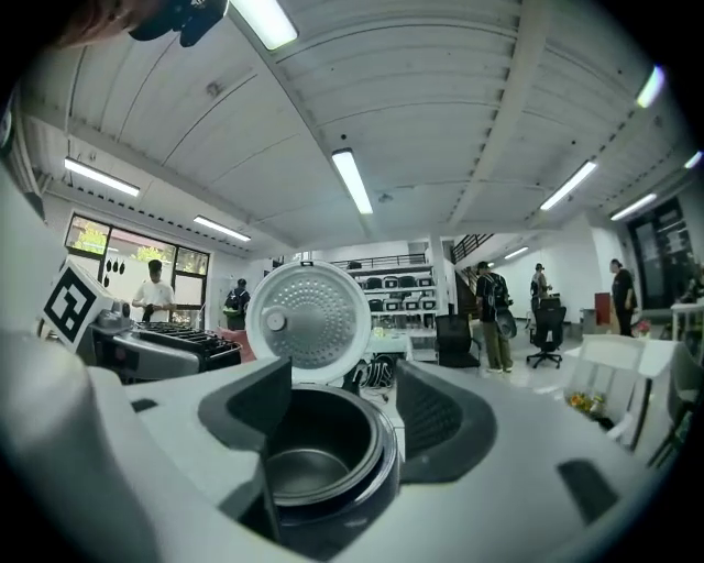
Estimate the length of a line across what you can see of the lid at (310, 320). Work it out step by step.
Physical size ≈ 27.1 cm
Endpoints: (257, 284), (363, 357)
Size in pixels = √((363 - 257)² + (357 - 284)²) = 129 px
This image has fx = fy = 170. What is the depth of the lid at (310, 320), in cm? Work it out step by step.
Distance = focal length × physical size / size in pixels = 170 × 27.1 / 129 = 35.7 cm
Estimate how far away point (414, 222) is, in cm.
333.0
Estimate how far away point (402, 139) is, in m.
1.43
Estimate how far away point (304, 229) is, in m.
3.57
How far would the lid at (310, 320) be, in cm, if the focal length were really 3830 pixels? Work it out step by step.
Distance = focal length × physical size / size in pixels = 3830 × 27.1 / 129 = 804.6 cm
